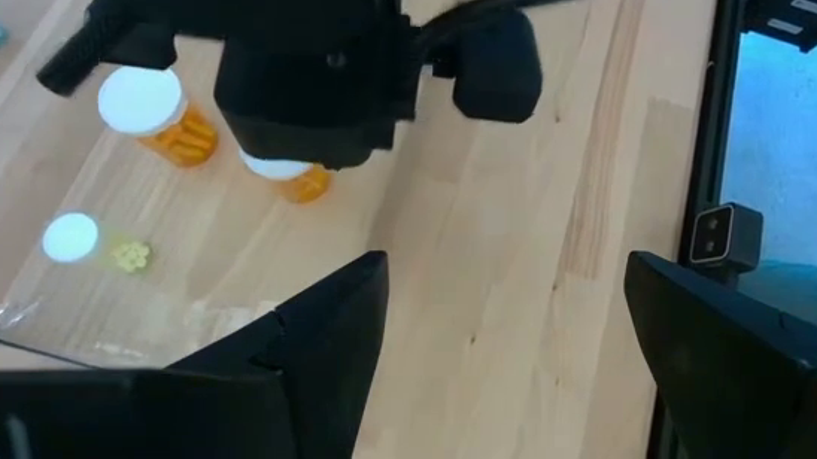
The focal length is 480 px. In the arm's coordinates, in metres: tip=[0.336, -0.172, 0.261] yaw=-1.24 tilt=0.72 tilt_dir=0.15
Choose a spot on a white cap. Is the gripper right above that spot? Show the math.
White cap: pixel (139, 94)
Going straight down, the gripper lands at: (420, 344)
Error right in the image ≈ -0.173 m
Error up in the image ≈ 0.129 m
Image right, in the arm's axes = (cos(yaw), sin(yaw)) = (cos(-1.24), sin(-1.24)) = (0.325, -0.946)
Image up, in the arm's axes = (-sin(yaw), cos(yaw)) = (0.946, 0.325)
Move = error right * image right + error up * image up = -0.173 * (0.325, -0.946) + 0.129 * (0.946, 0.325) = (0.066, 0.206) m
New position = tip + move = (0.336, -0.172) + (0.066, 0.206) = (0.402, 0.034) m
Distance to move = sqrt(0.066^2 + 0.206^2) = 0.216 m
Lined up (within 0.02 m)? 0.216 >= 0.02, so no
